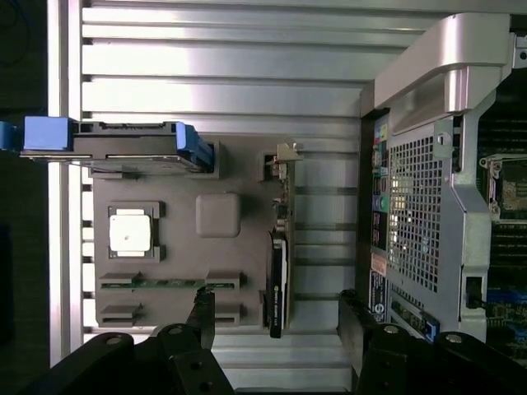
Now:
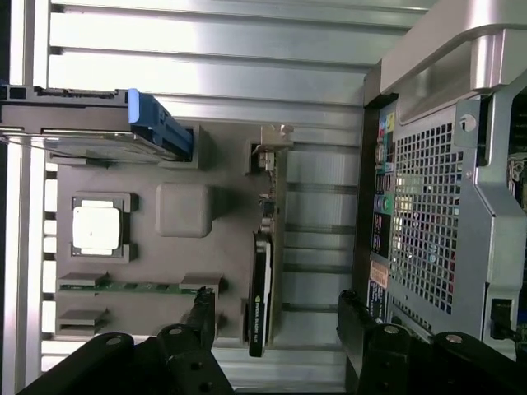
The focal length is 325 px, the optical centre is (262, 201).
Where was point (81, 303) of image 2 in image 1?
[117, 299]
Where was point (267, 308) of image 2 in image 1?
[284, 296]
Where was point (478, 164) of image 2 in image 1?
[453, 171]
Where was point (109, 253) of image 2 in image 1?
[142, 254]
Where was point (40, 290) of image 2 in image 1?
[81, 289]
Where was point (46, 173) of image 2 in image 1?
[82, 186]
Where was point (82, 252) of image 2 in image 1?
[118, 254]
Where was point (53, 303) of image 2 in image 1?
[93, 300]
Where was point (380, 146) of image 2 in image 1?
[376, 153]
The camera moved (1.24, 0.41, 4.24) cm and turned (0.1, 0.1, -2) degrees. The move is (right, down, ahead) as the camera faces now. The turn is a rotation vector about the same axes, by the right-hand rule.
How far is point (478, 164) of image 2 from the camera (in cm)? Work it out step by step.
Same point in image 1: (453, 171)
Lens distortion: small
Without the rotation = (453, 171) rotated by (-0.1, -0.1, 2) degrees = (453, 178)
Parallax in x = 453 − 478 = -25 px
Pixels from centre = 453 − 262 = 191 px
Depth = (focal length × move right − pixels from centre × move ahead) ÷ parallax = (325 × 1.24 − 191 × 4.24) ÷ (-25) = (403 − 809.84) ÷ (-25) = -406.84 ÷ (-25) = 16.3 cm
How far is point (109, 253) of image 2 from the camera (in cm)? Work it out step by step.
Same point in image 1: (142, 254)
Lens distortion: small
Without the rotation = (142, 254) rotated by (-0.1, -0.1, 2) degrees = (140, 250)
Parallax in x = 140 − 109 = 31 px
Pixels from centre = 140 − 262 = -122 px
Depth = (focal length × move right − pixels from centre × move ahead) ÷ parallax = (325 × 1.24 − (-122) × 4.24) ÷ 31 = (403 − (-517.28)) ÷ 31 = 920.28 ÷ 31 = 29.7 cm
